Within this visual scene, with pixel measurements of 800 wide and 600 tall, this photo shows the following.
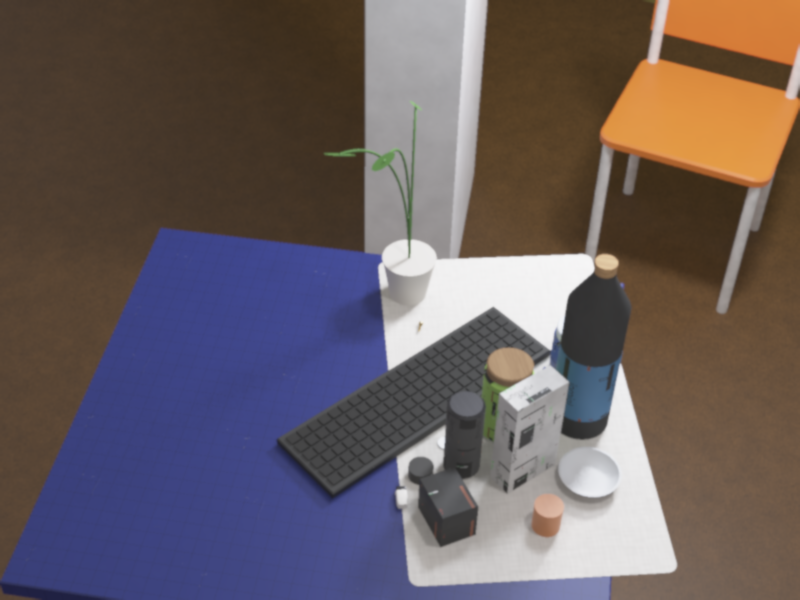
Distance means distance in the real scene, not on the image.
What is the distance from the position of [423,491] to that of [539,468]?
18.6cm

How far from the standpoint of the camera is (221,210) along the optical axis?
12.089 feet

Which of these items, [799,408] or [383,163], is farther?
[799,408]

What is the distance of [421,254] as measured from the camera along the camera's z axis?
202.2 centimetres

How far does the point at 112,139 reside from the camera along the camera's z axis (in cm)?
392.1

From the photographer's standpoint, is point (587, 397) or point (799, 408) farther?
point (799, 408)

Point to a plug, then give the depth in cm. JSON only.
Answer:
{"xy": [401, 497], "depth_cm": 175.5}

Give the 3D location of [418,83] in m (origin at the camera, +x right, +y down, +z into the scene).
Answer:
(0.042, -0.486, 2.840)

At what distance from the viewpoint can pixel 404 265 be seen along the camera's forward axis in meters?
2.003

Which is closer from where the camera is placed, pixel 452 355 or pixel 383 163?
pixel 383 163

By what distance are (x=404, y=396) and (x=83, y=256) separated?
1.889 m

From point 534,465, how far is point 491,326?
0.292 metres

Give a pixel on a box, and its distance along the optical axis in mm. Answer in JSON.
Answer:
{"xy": [447, 506], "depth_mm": 1680}

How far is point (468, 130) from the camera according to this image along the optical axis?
130.04 inches

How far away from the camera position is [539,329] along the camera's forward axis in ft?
6.612

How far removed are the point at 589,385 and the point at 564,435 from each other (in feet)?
0.392

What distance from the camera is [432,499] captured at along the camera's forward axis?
168.8 cm

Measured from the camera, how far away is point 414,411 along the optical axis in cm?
186.2

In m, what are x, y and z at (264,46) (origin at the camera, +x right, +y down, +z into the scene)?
(-0.463, -0.865, 4.318)
